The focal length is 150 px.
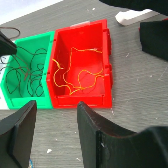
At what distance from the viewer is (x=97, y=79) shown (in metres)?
0.35

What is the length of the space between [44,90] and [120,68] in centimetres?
17.7

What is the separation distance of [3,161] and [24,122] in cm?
3.5

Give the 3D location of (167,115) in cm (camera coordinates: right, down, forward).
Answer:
(14.4, 5.5, 28.9)

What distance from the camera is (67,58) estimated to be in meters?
0.39

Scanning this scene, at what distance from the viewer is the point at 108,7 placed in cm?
46.6

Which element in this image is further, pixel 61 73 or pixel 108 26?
pixel 108 26

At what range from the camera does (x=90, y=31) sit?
0.35 metres

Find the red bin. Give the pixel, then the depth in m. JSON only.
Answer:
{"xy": [107, 73], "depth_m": 0.269}

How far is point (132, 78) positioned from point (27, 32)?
1.315 feet

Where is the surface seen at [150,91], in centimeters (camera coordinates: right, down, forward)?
(12.6, 1.5, 31.6)

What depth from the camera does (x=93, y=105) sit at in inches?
11.70

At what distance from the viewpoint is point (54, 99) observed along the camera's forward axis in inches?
12.07

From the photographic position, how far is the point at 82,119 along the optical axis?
0.371 feet

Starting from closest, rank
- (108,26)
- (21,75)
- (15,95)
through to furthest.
1. (15,95)
2. (21,75)
3. (108,26)

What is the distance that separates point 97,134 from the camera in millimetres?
73

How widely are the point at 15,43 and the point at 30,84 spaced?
118mm

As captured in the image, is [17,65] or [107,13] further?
[107,13]
